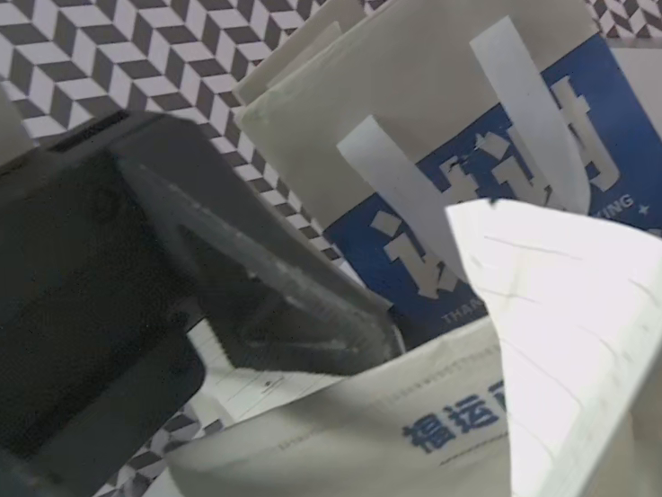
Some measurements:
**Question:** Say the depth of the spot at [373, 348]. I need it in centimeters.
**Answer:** 12.5 cm.

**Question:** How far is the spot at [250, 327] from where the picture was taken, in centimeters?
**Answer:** Roughly 15.5 cm from the viewpoint.

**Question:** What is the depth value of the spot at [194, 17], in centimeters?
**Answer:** The camera is 64.4 cm from the spot at [194, 17].

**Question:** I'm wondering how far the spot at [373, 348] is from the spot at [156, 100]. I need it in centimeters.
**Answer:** 58.4 cm

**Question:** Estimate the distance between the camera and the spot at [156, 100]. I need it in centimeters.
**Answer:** Close to 65.9 cm.

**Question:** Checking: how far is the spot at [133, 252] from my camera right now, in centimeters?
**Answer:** It's about 16.4 cm away.

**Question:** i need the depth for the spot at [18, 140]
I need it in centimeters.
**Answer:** The camera is 15.4 cm from the spot at [18, 140].

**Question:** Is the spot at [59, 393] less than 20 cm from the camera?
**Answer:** yes

